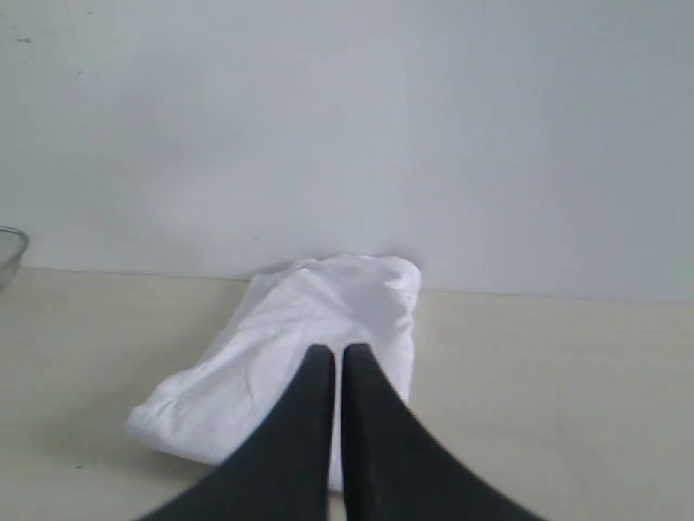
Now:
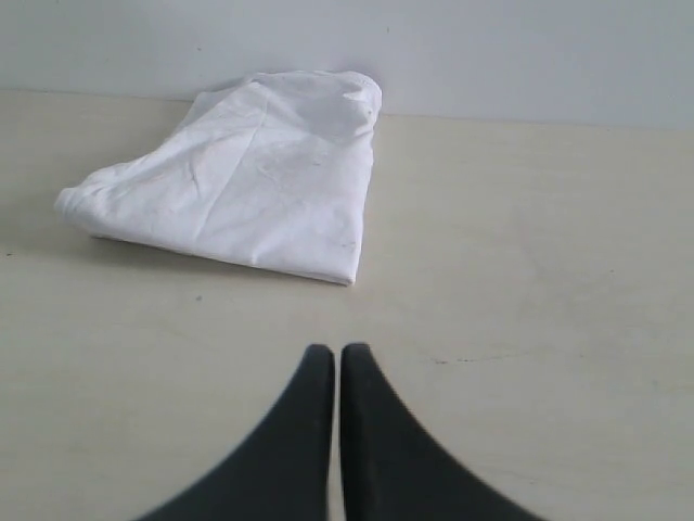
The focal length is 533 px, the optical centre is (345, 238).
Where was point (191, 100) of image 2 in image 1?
[247, 280]
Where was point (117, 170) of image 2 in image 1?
[181, 380]
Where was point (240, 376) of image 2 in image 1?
out of view
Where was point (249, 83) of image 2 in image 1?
[299, 269]
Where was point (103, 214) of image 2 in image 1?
[168, 433]
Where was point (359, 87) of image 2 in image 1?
[399, 273]
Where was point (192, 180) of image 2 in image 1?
[247, 390]
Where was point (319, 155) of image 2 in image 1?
hidden
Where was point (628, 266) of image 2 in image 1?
[678, 481]
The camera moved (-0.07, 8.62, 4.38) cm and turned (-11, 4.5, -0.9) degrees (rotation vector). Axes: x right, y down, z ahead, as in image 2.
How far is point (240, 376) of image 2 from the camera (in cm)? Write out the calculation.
Match in image 1: out of view, so can't triangulate
Estimated depth: about 32.9 cm
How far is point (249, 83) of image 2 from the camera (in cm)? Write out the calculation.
Match in image 1: (299, 269)
Lens distortion: small
Without the rotation = (299, 269) rotated by (11, -4.5, 0.9) degrees = (256, 165)
Parallax in y = 165 - 83 = 82 px
Pixels from centre = 165 - 238 = -73 px
Depth = (focal length * move down - pixels from centre * move ahead) / parallax = (533 * 8.62 - (-73) * 4.38) / 82 = (4594.46 - (-319.74)) / 82 = 4914.2 / 82 = 59.9 cm
